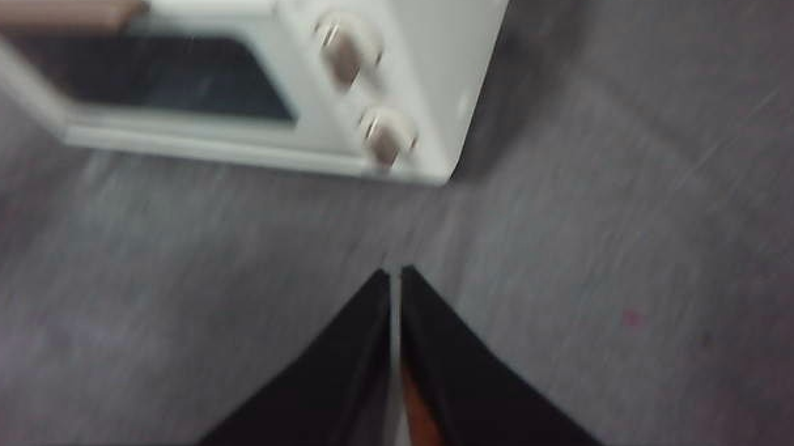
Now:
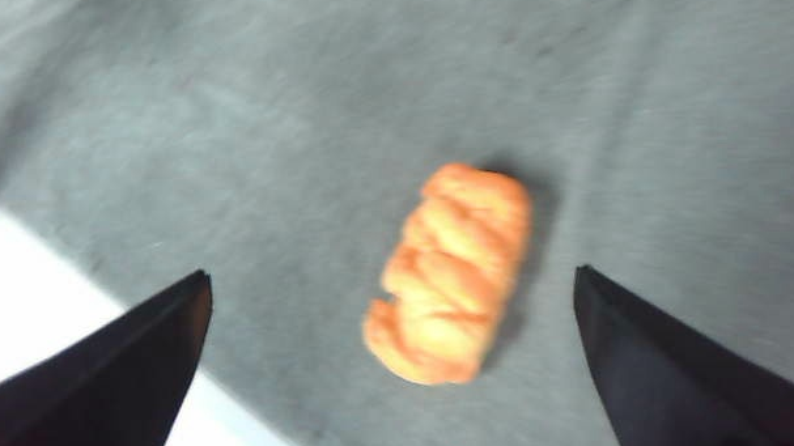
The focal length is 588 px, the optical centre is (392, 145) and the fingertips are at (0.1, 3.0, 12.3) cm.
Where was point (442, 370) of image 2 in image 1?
out of view
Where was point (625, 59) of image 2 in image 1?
[447, 257]
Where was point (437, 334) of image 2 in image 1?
out of view
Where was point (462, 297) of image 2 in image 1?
out of view
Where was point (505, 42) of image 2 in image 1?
[351, 251]
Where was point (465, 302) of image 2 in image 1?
out of view
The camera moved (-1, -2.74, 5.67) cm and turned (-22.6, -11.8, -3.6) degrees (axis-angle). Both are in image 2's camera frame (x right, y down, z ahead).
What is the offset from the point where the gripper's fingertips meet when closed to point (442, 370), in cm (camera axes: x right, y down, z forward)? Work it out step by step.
Match in image 1: out of view, so can't triangulate
Estimated depth: about 27.2 cm
Right of the camera = (x - centre x) * depth / focal length = (442 - 392) * 27.2 / 588 = 2.3 cm
Down from the camera = (y - centre y) * depth / focal length = (370 - 145) * 27.2 / 588 = 10.4 cm
From the fingertips = (right, down, depth) - fingertips = (2.3, 10.4, 27.2) - (0.1, 3.0, 12.3) = (2.2, 7.4, 14.9) cm
Would the fingertips close on that exact spot? no
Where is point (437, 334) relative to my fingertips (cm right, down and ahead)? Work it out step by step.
Match in image 1: out of view, so can't triangulate
Estimated depth: about 27.2 cm
Right of the camera = (x - centre x) * depth / focal length = (437 - 392) * 27.2 / 588 = 2.1 cm
Down from the camera = (y - centre y) * depth / focal length = (334 - 145) * 27.2 / 588 = 8.7 cm
From the fingertips = (right, down, depth) - fingertips = (2.1, 8.7, 27.2) - (0.1, 3.0, 12.3) = (2.0, 5.7, 14.9) cm
Would the fingertips close on that exact spot? no
